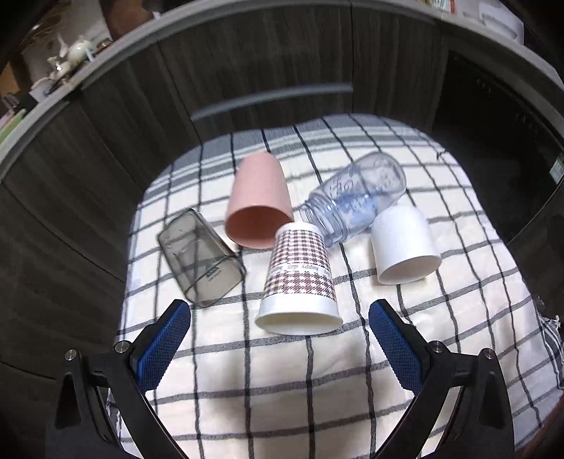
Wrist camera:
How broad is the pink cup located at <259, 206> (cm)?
Approximately 6.4 cm.
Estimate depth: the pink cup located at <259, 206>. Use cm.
Approximately 20.1 cm.
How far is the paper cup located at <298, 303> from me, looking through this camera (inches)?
Approximately 5.9 in.
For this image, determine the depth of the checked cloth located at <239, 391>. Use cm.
Approximately 17.6 cm.
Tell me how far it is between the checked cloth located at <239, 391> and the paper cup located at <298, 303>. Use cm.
Approximately 12.2 cm.
